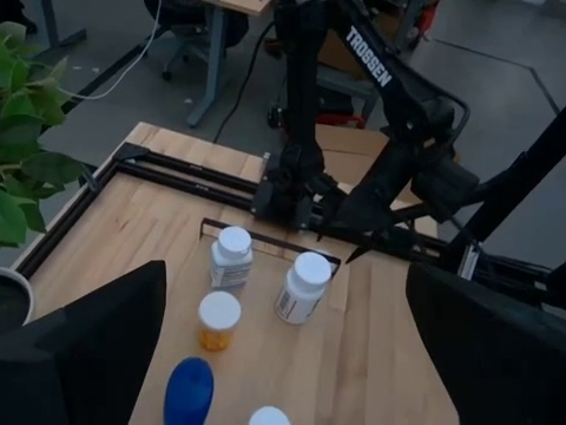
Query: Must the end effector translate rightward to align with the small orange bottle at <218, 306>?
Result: no
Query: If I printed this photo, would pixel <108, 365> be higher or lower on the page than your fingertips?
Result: lower
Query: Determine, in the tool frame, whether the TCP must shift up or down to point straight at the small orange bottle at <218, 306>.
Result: down
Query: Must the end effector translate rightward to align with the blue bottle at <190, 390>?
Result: no
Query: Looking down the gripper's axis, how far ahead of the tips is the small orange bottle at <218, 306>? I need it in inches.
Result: roughly 10 in
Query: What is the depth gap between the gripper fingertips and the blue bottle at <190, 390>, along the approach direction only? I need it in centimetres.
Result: roughly 16 cm
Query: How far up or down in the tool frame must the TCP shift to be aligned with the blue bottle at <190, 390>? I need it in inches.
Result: down 8 in
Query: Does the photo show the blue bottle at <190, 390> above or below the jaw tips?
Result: below
